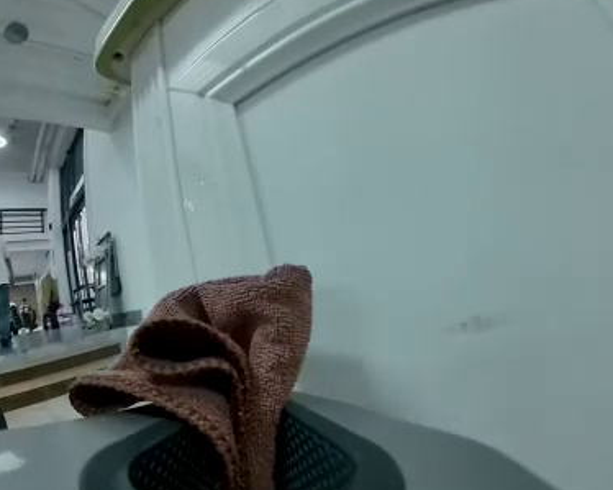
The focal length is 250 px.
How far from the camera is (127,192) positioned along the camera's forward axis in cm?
220.4

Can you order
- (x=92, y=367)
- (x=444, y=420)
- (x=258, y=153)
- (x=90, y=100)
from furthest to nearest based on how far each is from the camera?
(x=90, y=100), (x=92, y=367), (x=258, y=153), (x=444, y=420)

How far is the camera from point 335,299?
108 mm

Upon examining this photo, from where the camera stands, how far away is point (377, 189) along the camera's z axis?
3.98 inches

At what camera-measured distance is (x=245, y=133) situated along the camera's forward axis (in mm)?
127

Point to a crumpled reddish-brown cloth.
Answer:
(227, 384)

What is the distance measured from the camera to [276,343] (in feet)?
0.272

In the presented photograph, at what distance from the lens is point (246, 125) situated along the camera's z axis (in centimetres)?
12.7

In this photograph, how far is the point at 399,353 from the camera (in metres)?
0.096

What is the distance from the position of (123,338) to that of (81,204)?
3.431m

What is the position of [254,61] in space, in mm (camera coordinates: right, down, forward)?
(-24, -101, 118)

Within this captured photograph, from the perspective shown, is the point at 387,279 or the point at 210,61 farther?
the point at 210,61

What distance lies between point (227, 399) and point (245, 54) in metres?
0.169

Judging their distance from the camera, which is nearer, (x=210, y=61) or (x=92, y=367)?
(x=210, y=61)

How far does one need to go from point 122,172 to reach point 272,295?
3.074 meters

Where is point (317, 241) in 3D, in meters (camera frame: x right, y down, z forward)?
(0.005, -0.002, 0.111)

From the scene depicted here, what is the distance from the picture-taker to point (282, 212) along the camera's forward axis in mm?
118

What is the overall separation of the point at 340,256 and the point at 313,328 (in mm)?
35
